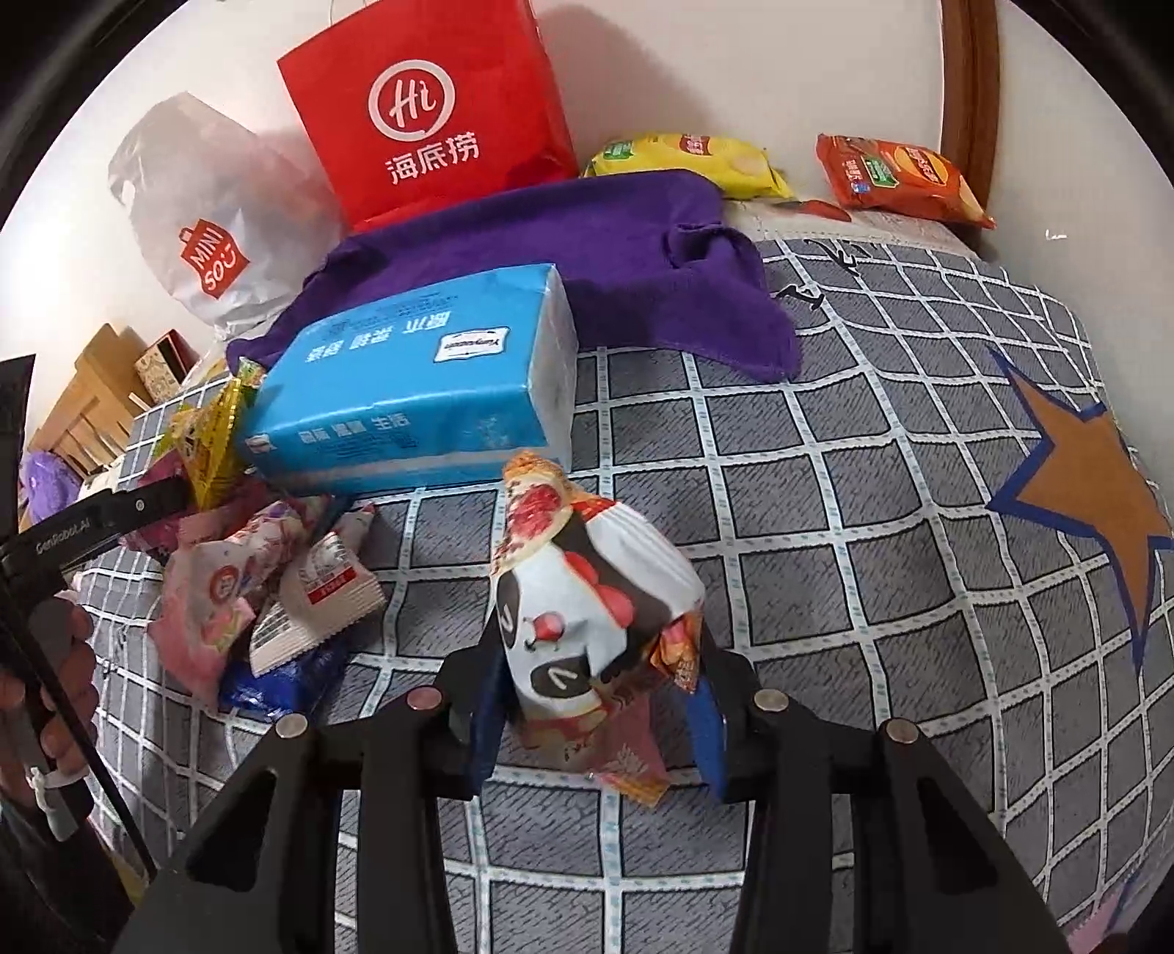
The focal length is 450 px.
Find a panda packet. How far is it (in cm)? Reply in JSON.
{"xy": [596, 604], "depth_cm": 8.6}
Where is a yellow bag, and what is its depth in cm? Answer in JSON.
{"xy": [735, 166], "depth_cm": 30.7}
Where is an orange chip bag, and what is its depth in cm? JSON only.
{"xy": [870, 173], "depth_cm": 28.7}
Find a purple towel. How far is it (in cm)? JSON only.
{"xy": [646, 256], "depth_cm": 26.0}
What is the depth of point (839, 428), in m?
0.17
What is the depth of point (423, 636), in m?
0.15
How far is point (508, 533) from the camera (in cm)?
10.0
